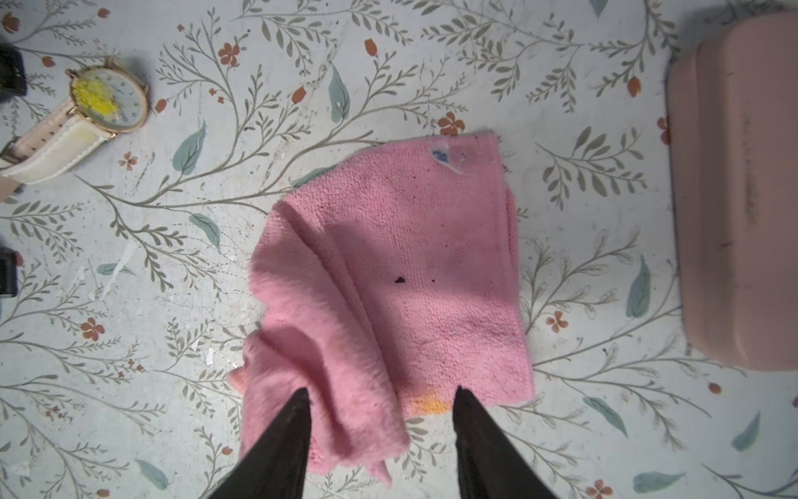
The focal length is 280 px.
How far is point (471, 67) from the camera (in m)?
0.166
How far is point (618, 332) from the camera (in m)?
0.169
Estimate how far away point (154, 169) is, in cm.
17.2
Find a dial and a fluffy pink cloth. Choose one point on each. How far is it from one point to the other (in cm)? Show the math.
Dial: pixel (114, 104), depth ≈ 15.8 cm
Fluffy pink cloth: pixel (383, 265), depth ≈ 16.9 cm
Difference across the image ≈ 17.4 cm
Depth difference = 16.9 − 15.8 = 1.1 cm
Straight-line distance = √(difference across the image² + depth difference²) = √(17.4² + 1.1²) = 17.4 cm
